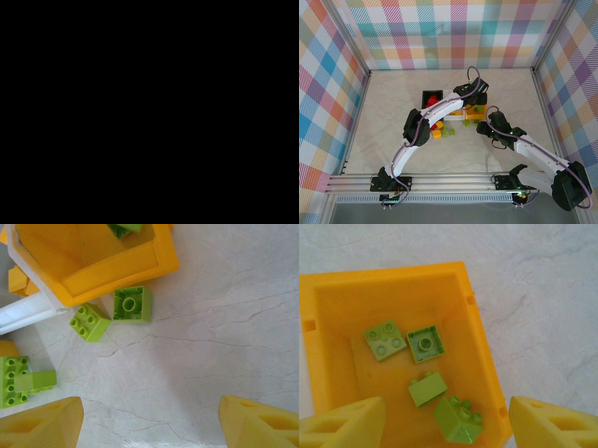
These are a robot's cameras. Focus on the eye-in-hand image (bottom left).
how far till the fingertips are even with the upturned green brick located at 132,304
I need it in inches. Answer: 4.3 in
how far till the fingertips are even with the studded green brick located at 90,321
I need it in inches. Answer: 4.3 in
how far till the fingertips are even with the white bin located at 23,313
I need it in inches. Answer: 5.0 in
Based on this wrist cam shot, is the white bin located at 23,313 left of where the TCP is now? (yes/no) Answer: yes
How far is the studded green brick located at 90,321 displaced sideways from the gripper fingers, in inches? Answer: left 2.4 in
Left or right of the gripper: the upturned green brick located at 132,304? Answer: left
